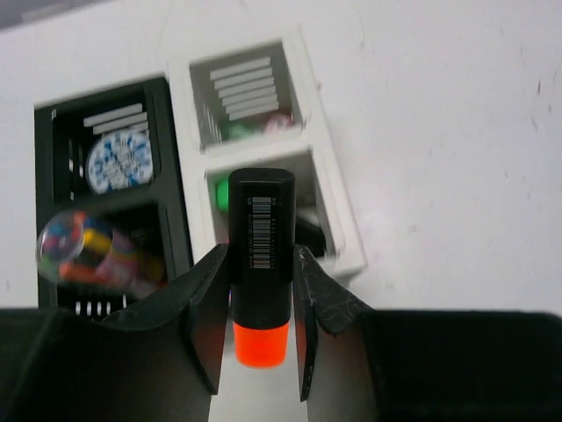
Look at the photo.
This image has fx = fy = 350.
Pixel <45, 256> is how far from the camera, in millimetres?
About 207 mm

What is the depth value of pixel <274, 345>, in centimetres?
About 16.0 cm

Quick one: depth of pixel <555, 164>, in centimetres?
About 34.1 cm

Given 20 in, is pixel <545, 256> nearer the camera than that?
Yes

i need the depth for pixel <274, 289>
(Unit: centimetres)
About 14.3 cm

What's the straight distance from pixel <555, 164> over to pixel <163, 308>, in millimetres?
About 409 mm

